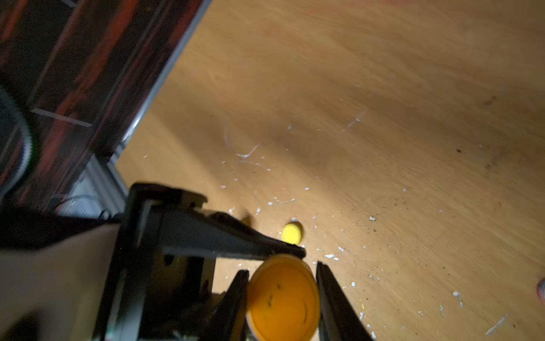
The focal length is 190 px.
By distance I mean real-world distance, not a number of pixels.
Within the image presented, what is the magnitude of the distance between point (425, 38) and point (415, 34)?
15mm

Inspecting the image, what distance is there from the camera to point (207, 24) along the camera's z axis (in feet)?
1.52

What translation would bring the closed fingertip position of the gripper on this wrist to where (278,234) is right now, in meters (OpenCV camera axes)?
(0.004, 0.053, 0.227)

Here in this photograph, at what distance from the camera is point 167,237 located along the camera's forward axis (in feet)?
0.33

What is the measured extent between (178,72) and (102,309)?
0.51 meters

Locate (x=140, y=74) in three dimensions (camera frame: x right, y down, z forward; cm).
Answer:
(-38.1, -24.8, 53.4)

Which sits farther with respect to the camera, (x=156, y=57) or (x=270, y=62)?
(x=156, y=57)

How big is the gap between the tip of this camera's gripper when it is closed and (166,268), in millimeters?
61

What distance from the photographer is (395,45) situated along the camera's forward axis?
0.972ft

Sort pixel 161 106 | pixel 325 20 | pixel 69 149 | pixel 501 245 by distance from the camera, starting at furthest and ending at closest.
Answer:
pixel 69 149, pixel 161 106, pixel 325 20, pixel 501 245

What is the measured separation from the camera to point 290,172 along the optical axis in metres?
0.33

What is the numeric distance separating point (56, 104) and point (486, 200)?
823 mm

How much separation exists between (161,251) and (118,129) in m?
0.65

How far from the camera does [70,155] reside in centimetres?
52.4

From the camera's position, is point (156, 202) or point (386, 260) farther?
point (386, 260)

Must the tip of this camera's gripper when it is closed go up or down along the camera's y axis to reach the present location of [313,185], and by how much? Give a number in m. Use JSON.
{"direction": "up", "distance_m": 0.026}

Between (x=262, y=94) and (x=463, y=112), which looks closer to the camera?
(x=463, y=112)

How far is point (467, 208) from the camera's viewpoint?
0.779 feet

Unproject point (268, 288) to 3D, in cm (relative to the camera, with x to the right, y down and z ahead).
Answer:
(-0.3, 5.0, 8.5)

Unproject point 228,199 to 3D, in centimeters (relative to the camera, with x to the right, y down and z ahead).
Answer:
(-9.2, 5.5, 36.8)

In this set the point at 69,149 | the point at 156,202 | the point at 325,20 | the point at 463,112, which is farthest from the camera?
the point at 69,149

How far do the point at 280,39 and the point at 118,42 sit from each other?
40.7 centimetres

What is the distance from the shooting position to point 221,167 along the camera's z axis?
1.263ft

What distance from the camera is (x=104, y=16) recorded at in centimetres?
42.5

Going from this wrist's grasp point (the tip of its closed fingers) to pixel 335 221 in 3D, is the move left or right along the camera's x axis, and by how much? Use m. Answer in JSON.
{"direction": "right", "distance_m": 0.090}

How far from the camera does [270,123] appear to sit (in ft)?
1.18

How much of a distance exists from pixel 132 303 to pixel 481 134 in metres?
0.38
